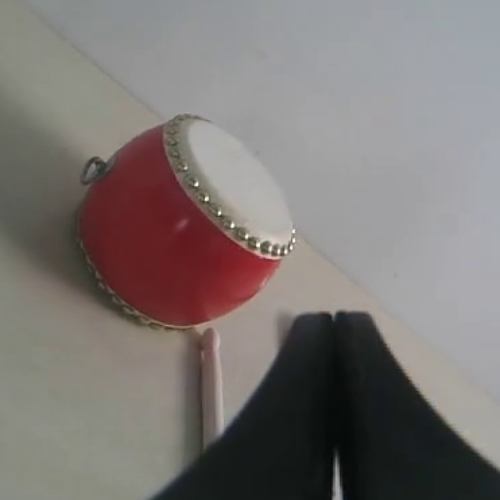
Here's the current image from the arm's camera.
Could a parallel gripper set to 30 centimetres close around the drum at pixel 174,229? True or false? -> true
